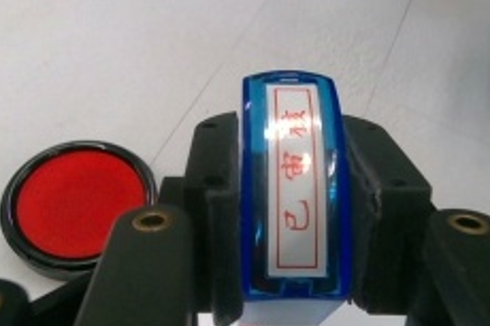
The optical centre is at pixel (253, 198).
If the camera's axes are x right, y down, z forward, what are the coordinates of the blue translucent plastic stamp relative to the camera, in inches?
[0.3, 0.1, 3.7]

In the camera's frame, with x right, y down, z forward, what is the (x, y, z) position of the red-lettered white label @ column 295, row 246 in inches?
[0.3, 0.4, 3.7]

